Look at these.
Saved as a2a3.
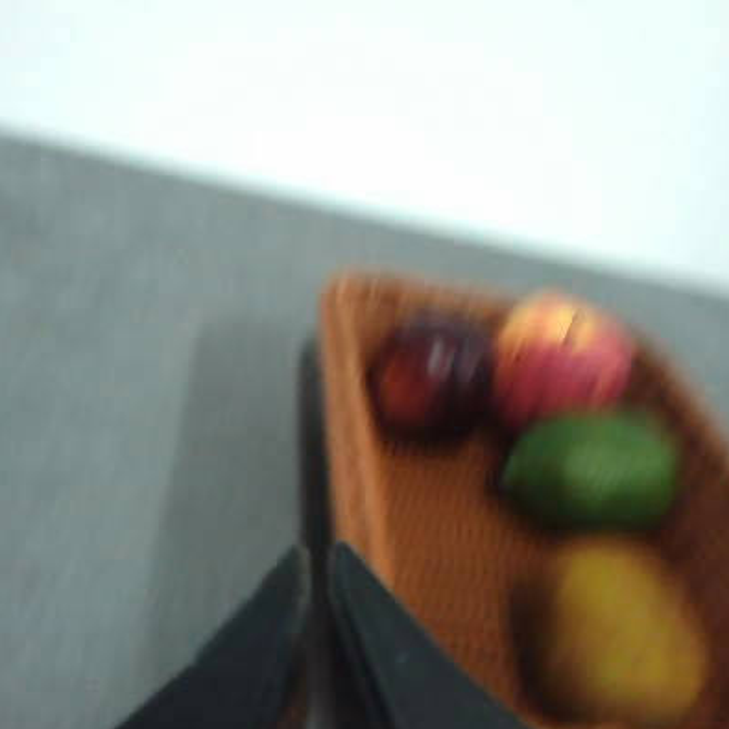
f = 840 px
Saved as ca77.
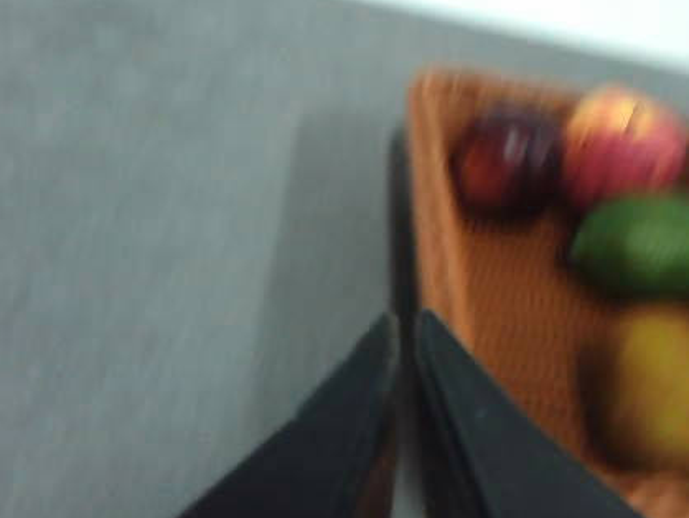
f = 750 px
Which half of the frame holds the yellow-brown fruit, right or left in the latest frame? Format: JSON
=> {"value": "right"}
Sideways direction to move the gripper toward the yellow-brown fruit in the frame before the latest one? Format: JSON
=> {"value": "right"}
